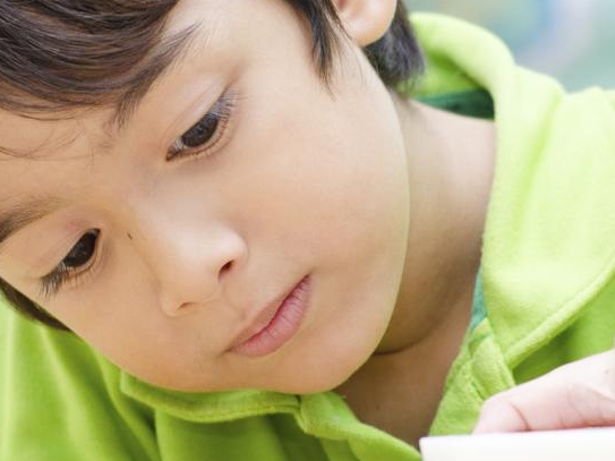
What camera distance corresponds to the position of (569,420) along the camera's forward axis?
0.57 meters

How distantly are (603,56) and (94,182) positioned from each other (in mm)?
2729

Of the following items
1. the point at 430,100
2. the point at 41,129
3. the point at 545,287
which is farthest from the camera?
the point at 430,100

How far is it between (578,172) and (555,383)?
1.18ft

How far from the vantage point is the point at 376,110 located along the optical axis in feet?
2.75

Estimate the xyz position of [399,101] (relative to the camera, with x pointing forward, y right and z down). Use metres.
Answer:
(0.96, 0.05, -0.08)

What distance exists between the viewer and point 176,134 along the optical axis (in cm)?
73

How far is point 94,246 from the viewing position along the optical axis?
0.77 meters

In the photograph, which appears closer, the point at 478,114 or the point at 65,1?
the point at 65,1

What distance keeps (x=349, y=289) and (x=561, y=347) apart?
0.16 meters

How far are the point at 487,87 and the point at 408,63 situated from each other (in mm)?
63

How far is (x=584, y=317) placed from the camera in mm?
892

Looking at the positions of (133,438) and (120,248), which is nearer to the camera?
(120,248)

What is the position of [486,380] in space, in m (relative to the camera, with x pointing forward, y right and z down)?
(0.85, 0.09, 0.08)

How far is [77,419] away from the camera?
968 millimetres

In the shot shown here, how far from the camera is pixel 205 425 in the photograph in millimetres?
951

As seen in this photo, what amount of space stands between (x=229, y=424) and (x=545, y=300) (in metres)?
0.21

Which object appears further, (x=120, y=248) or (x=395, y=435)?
(x=395, y=435)

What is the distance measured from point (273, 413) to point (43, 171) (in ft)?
0.88

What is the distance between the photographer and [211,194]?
0.73 metres

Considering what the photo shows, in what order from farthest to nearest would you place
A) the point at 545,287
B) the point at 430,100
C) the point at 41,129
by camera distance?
the point at 430,100 > the point at 545,287 > the point at 41,129

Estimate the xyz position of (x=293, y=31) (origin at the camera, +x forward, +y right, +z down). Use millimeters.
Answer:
(803, -7, -98)

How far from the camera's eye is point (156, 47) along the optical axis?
729mm
